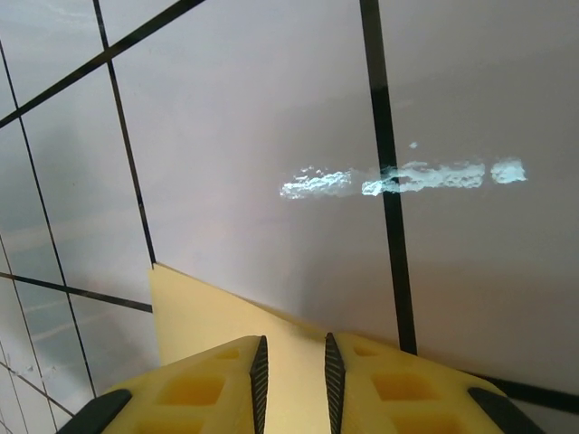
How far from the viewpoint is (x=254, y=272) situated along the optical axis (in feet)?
0.355

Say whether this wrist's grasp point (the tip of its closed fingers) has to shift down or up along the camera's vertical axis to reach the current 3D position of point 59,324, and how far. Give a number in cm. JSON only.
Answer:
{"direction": "down", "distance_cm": 3.2}

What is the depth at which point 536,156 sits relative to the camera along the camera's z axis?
6.1cm

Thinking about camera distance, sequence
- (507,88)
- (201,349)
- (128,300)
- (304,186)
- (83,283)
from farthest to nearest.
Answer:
(83,283), (128,300), (201,349), (304,186), (507,88)

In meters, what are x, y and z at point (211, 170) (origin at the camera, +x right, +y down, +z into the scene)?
(-0.024, -0.015, 0.109)

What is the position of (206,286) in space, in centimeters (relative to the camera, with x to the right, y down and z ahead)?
(-2.9, 2.3, 12.3)

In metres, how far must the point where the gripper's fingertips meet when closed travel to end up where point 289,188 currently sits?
0.043

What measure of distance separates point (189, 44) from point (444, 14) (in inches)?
2.78

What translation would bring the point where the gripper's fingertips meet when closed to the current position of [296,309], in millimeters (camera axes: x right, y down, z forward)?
(0, -9, 8)

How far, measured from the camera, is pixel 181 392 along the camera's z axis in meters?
0.070

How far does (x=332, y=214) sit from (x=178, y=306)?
0.266 feet

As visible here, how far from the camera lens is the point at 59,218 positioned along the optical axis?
0.188m

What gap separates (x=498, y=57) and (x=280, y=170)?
53 millimetres

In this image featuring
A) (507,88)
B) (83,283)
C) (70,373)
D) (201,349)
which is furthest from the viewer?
(70,373)

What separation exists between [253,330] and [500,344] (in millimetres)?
70

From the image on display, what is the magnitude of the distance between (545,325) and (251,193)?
7.4 centimetres

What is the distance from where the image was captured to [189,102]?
0.108 metres

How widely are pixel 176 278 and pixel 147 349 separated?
51 mm

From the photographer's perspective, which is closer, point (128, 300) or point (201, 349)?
point (201, 349)

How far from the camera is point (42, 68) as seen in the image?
0.161m

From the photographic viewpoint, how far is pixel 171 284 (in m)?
0.137

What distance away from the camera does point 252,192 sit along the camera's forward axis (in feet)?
0.332

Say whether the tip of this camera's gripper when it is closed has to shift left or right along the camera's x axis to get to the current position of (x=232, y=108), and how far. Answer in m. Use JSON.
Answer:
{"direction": "left", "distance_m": 0.018}

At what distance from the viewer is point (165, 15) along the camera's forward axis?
0.106 m

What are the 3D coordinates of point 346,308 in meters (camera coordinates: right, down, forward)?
(0.015, 0.022, 0.091)

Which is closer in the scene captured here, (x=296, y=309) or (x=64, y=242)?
(x=296, y=309)

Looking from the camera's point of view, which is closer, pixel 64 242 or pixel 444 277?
pixel 444 277
